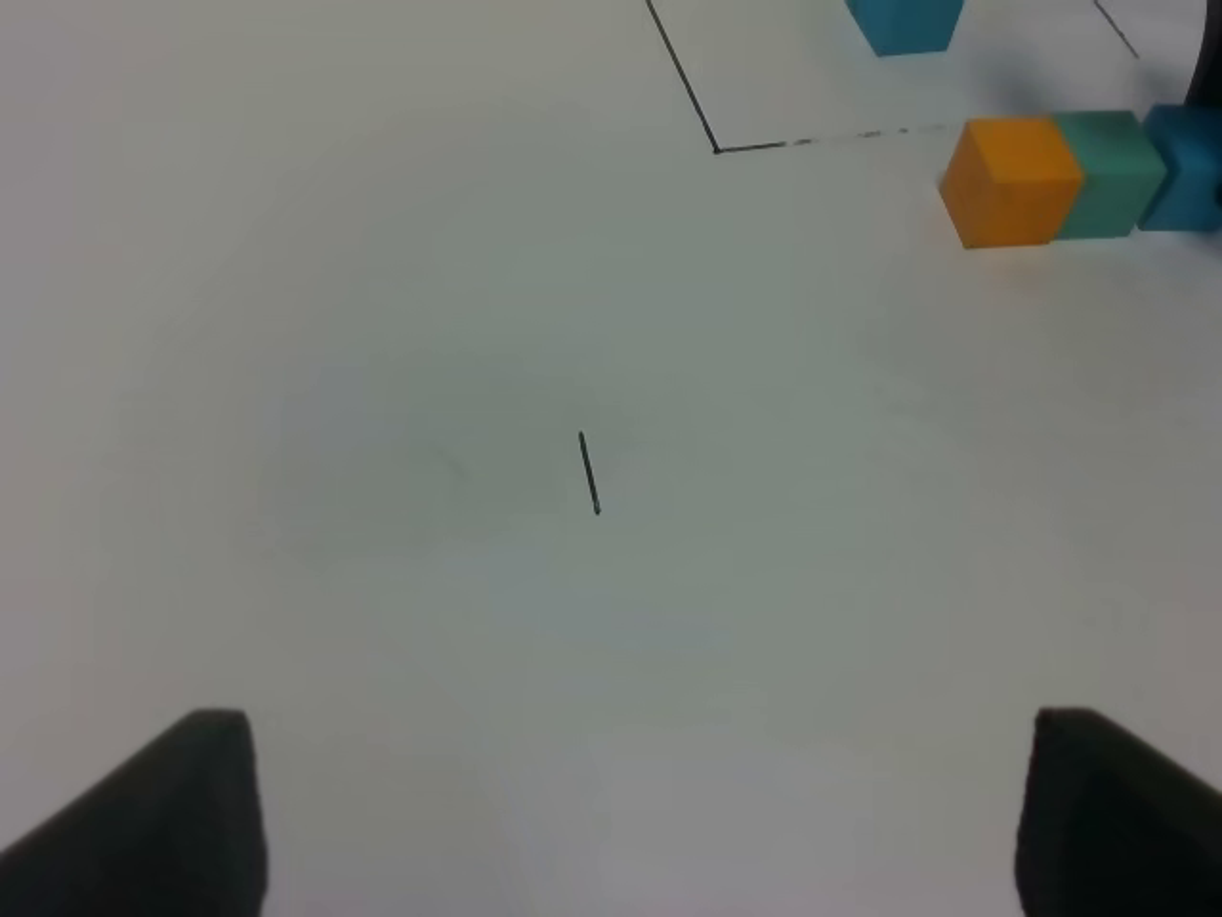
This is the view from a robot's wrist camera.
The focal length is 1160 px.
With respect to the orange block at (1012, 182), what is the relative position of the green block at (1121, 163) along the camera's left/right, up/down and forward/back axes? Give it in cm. 4.8 centimetres right; 0.9 centimetres up; 0.5 centimetres forward
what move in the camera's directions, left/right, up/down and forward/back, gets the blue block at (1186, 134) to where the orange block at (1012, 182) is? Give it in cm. 8.1 centimetres left; 2.5 centimetres down; 1.7 centimetres back
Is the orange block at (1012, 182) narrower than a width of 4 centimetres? no
